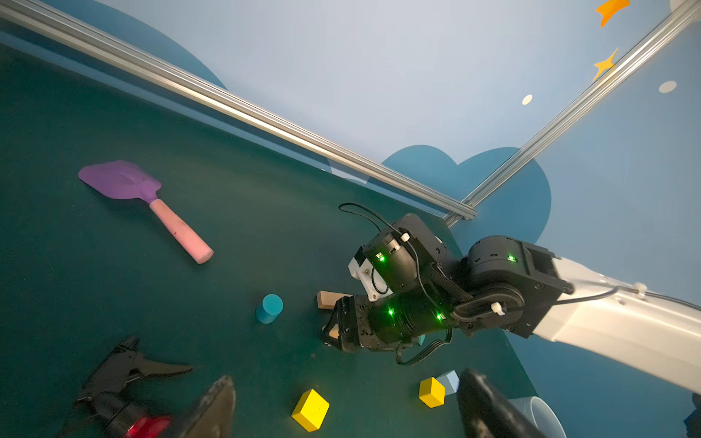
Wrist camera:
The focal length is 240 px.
Suppose the yellow cube located at x=312, y=406 gets towed away from the pink handle. Which side of the yellow cube located at x=312, y=406 is at the front, left or right?
Answer: Right
After a quarter turn clockwise of the image, which of the yellow cube located at x=312, y=406 or the pink handle lies closer to the left edge?
Answer: The yellow cube
After a vertical flip of this frame, where would the pink handle appear: right or left?
Answer: Left
